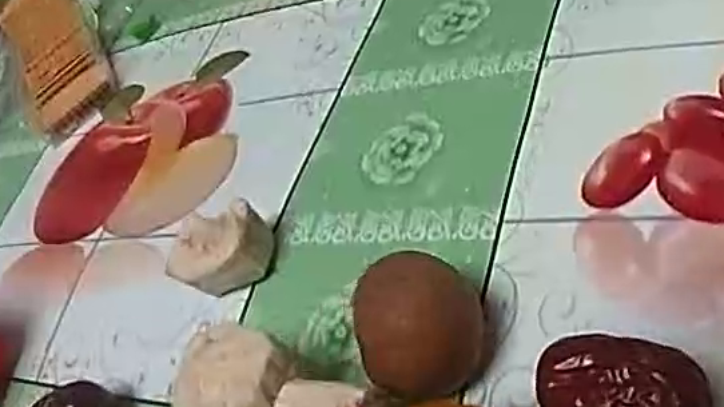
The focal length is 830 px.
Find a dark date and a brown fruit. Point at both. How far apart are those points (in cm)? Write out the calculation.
Dark date: at (609, 390), depth: about 12.2 cm
Brown fruit: at (417, 311), depth: about 13.8 cm
Difference across the image: about 3.2 cm
Depth difference = 13.8 - 12.2 = 1.6 cm
Distance = sqrt(difference across the image^2 + depth difference^2) = sqrt(3.2^2 + 1.6^2) = 3.6 cm
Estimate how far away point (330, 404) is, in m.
0.131
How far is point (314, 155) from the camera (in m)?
0.203
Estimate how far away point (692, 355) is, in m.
0.134
